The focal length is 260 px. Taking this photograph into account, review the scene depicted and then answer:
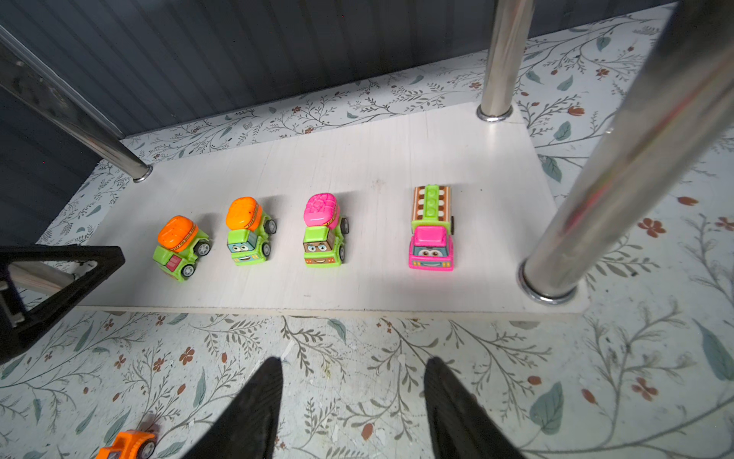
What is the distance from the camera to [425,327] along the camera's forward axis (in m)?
0.224

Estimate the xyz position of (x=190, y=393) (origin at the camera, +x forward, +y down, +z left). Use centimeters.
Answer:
(25.2, 15.6, 16.0)

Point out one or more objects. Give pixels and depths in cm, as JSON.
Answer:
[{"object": "pink truck", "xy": [431, 230], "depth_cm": 16.4}, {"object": "pink drum", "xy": [321, 209], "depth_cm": 19.5}]

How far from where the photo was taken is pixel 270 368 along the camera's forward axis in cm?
8.6

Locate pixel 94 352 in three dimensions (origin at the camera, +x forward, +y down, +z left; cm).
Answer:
(31.2, 14.7, 31.4)

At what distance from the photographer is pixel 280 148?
31.1 cm

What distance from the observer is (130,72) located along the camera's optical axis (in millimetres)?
539

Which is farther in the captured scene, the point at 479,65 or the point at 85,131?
the point at 479,65

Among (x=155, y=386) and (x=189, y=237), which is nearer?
(x=189, y=237)

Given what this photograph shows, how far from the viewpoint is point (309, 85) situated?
521 millimetres

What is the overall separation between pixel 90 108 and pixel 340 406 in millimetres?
850

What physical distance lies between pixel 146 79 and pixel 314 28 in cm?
39.1

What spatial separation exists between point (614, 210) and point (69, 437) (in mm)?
471

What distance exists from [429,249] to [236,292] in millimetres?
162

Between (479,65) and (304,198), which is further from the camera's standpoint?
(479,65)

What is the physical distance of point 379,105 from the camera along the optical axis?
0.411 m

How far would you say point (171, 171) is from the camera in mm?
355

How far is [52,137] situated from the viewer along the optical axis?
57.8 centimetres
